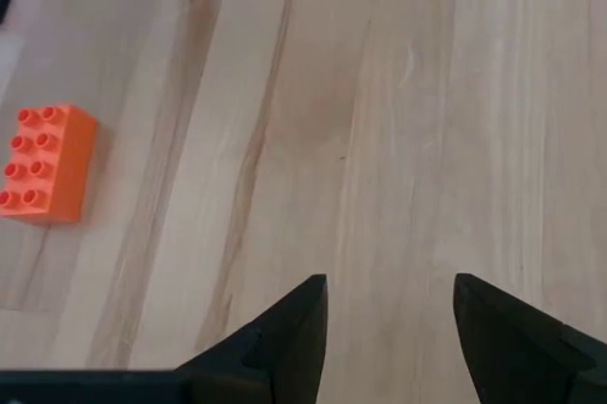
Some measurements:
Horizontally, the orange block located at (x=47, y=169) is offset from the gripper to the left.
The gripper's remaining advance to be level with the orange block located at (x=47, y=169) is 103 mm.
